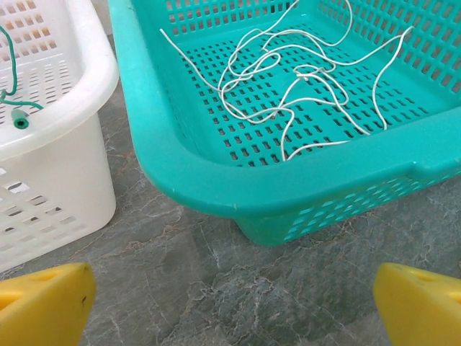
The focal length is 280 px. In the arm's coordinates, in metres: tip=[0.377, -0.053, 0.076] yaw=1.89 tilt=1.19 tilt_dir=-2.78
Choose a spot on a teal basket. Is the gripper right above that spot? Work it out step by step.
Teal basket: pixel (250, 174)
Spot straight below the gripper: (234, 276)
Gap right in the image ≈ 0.009 m
Gap up in the image ≈ 0.008 m
Image right, in the arm's axes = (cos(yaw), sin(yaw)) = (cos(1.89), sin(1.89)) = (-0.314, 0.949)
Image up, in the arm's axes = (-sin(yaw), cos(yaw)) = (-0.949, -0.314)
Move = gap right × image right + gap up × image up = 0.009 × (-0.314, 0.949) + 0.008 × (-0.949, -0.314) = (-0.010, 0.006) m
Target = tip + move = (0.377, -0.053) + (-0.010, 0.006) = (0.367, -0.047) m
Length of the move = √((-0.010)² + 0.006²) = 0.012 m
Lined up (within 0.02 m)? 0.012 < 0.02, so yes
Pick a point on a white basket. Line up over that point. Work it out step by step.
White basket: pixel (56, 191)
Spot straight below the gripper: (234, 276)
Gap right in the image ≈ -0.084 m
Gap up in the image ≈ 0.045 m
Image right, in the arm's axes = (cos(yaw), sin(yaw)) = (cos(1.89), sin(1.89)) = (-0.314, 0.949)
Image up, in the arm's axes = (-sin(yaw), cos(yaw)) = (-0.949, -0.314)
Move = gap right × image right + gap up × image up = -0.084 × (-0.314, 0.949) + 0.045 × (-0.949, -0.314) = (-0.016, -0.094) m
Target = tip + move = (0.377, -0.053) + (-0.016, -0.094) = (0.361, -0.147) m
Length of the move = √((-0.016)² + (-0.094)²) = 0.095 m
Already lined up (within 0.02 m)? 0.095 ≥ 0.02, so no
